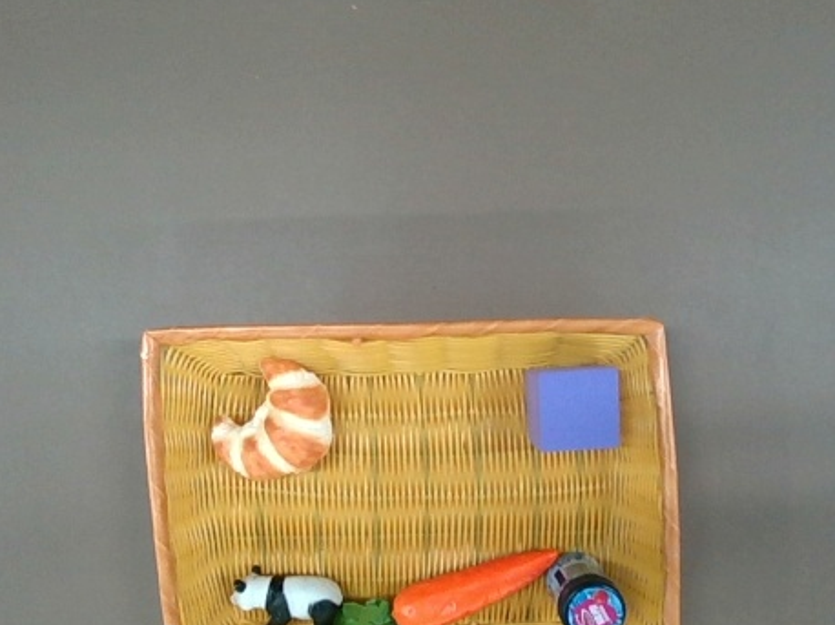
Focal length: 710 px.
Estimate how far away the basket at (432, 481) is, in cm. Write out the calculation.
Actual size ≈ 39.4 cm
Opposite edges: (153, 512), (675, 501)
Apparent size = √((675 - 153)² + (512 - 501)²) = 522 px
Depth = focal length · actual size / apparent size = 710 · 39.4 / 522 = 53.6 cm
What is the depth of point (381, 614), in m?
0.568
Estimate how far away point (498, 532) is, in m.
0.594
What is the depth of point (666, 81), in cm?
58.2
